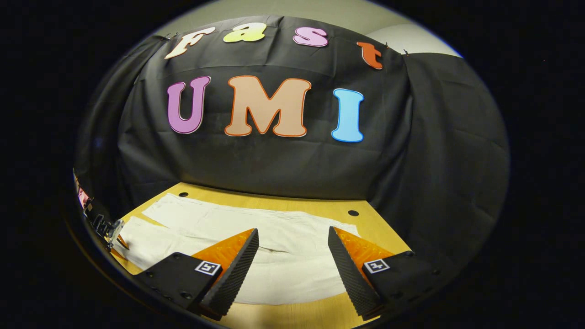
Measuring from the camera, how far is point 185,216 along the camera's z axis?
0.388 m

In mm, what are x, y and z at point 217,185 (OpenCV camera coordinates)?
(-347, 89, 609)

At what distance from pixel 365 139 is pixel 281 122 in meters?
0.364

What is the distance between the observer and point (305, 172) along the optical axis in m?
0.600

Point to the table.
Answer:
(292, 315)

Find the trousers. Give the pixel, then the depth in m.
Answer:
(237, 228), 0.405 m

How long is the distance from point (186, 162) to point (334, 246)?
0.695 meters

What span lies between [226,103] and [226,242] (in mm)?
551

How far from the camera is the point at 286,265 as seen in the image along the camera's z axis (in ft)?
0.957

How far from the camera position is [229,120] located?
1.630 ft

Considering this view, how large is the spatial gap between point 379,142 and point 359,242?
2.027 ft

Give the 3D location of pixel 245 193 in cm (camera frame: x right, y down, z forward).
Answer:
(-21.9, 13.5, 64.3)

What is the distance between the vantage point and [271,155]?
564mm

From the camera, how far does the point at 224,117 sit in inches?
19.30

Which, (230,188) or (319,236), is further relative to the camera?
(230,188)

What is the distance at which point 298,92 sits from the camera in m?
0.487

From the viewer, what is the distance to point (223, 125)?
50.1 centimetres

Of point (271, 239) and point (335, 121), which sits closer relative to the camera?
point (271, 239)
